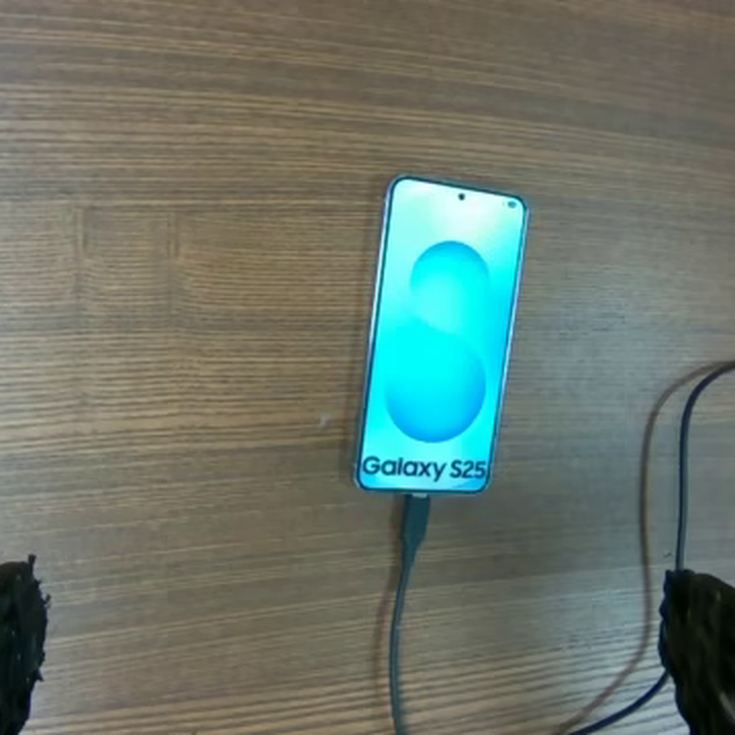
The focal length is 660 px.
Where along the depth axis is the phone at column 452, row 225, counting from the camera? approx. 0.307 metres
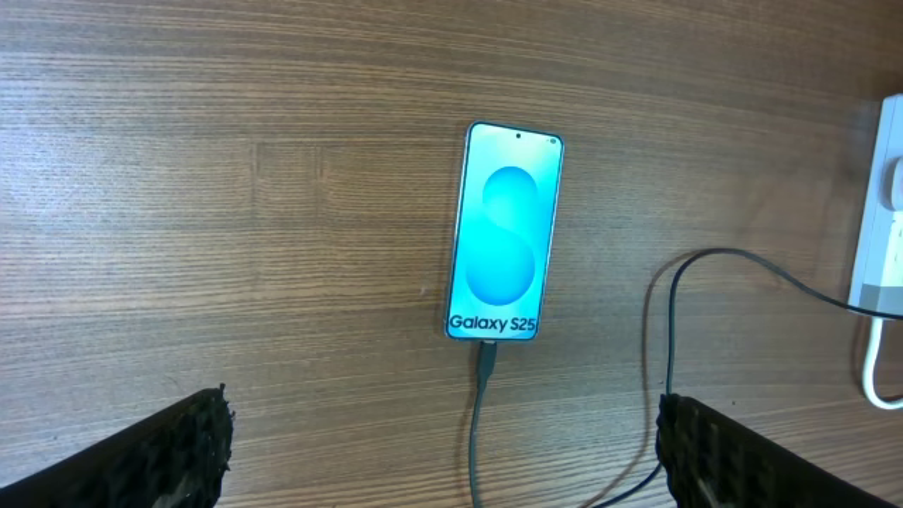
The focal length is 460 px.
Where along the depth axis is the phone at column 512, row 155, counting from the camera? approx. 0.307 metres
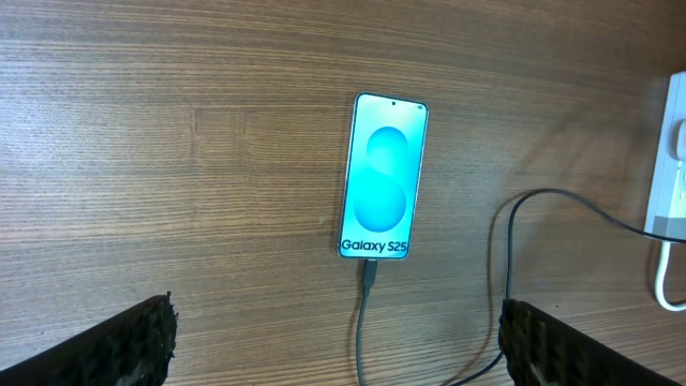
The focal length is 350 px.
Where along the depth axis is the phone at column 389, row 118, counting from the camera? approx. 0.308 metres
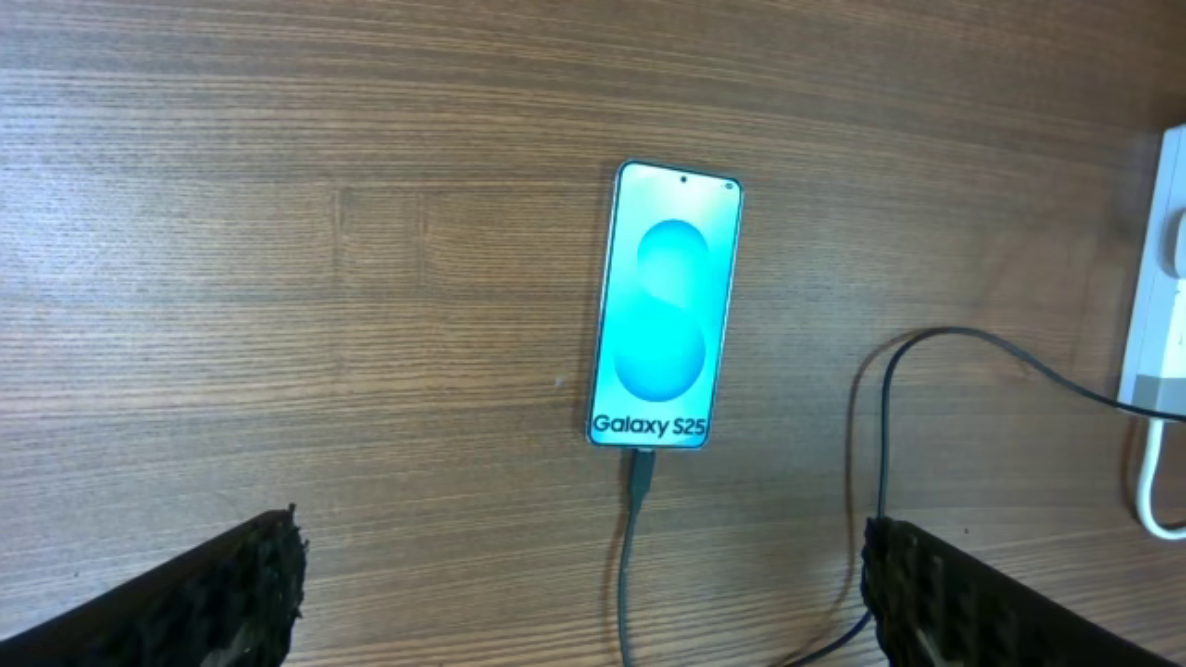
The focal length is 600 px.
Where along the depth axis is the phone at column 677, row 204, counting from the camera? approx. 0.307 metres
